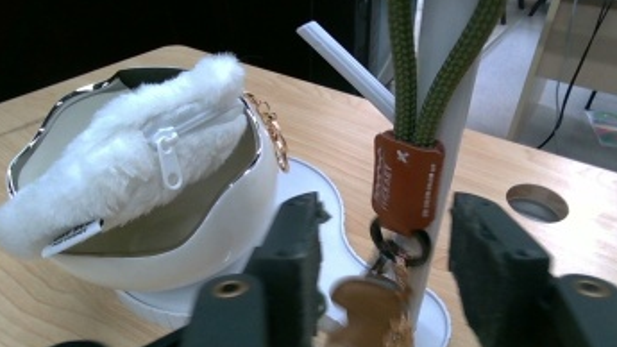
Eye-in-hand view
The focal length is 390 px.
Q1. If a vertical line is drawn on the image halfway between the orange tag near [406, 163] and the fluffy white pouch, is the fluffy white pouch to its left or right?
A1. left

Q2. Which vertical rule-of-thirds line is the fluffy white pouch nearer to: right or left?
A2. left

